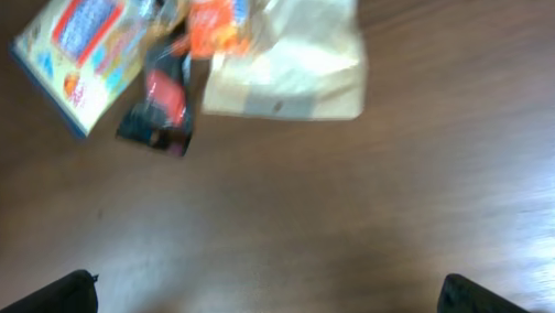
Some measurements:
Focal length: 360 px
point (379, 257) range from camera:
38 centimetres.
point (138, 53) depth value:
38 centimetres.
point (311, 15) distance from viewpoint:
32 centimetres.
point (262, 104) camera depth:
34 centimetres.
